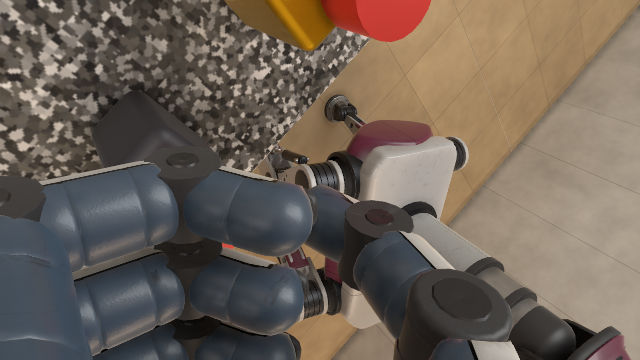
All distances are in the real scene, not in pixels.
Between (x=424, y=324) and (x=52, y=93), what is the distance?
0.737 feet

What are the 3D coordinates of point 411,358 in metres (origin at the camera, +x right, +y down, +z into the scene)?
(0.020, 0.039, 0.091)

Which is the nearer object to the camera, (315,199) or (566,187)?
(315,199)

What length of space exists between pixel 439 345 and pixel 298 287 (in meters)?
0.033

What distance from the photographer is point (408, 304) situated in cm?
9.0

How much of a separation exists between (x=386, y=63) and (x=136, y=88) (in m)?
1.317

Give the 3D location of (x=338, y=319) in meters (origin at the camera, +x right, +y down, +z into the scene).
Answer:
(0.089, 0.674, 2.023)

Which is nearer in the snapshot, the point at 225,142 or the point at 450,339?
the point at 450,339

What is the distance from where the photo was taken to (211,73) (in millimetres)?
262

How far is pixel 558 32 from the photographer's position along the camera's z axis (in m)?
1.935

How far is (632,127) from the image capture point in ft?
6.311

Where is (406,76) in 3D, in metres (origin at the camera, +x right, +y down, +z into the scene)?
(0.319, -0.382, 1.544)

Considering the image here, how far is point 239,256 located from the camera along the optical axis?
0.330ft

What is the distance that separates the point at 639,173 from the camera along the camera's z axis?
1812 millimetres

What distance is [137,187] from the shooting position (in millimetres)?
80

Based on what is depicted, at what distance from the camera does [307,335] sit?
1.944 metres

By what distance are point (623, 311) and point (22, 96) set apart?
78.27 inches

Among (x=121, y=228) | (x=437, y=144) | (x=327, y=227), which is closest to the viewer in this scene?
(x=121, y=228)

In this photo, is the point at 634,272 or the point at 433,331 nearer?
the point at 433,331

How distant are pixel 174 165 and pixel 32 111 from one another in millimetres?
183

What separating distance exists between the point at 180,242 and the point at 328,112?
132.9 cm

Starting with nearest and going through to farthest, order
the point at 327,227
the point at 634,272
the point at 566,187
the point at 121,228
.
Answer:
1. the point at 121,228
2. the point at 327,227
3. the point at 634,272
4. the point at 566,187

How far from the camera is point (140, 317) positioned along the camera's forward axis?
0.292 feet
